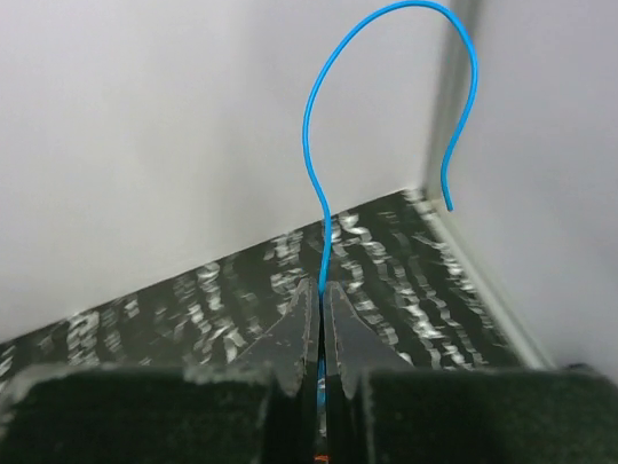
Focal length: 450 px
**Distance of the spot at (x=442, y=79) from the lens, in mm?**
Roughly 625 millimeters from the viewpoint.

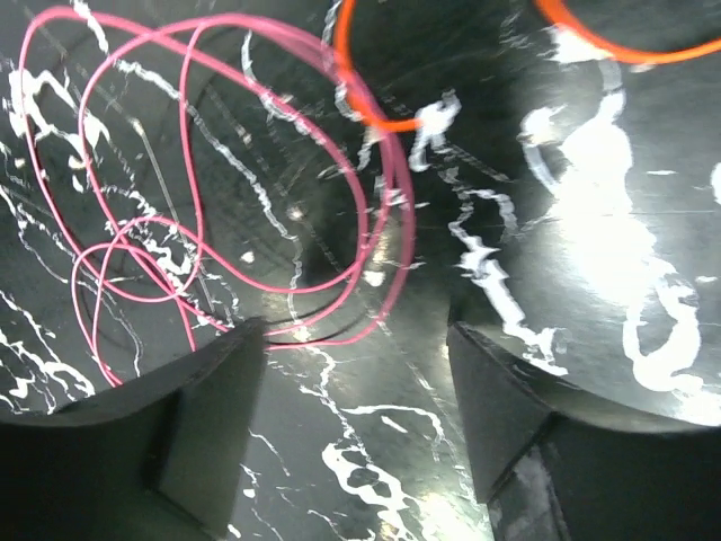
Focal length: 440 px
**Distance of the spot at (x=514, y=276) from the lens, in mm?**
Roughly 145 millimeters from the viewpoint.

